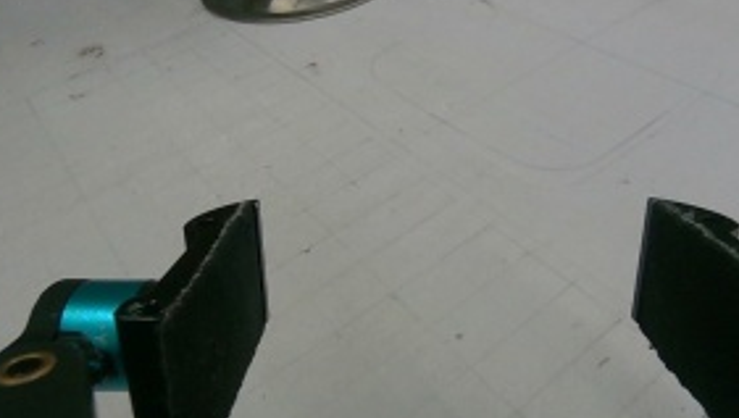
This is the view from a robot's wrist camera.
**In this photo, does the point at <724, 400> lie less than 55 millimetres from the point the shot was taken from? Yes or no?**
No.

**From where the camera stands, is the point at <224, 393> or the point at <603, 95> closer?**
The point at <224, 393>.

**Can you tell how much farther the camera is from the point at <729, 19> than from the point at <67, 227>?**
52 millimetres.

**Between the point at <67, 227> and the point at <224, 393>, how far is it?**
201 millimetres.

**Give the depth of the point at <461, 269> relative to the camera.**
204 millimetres.

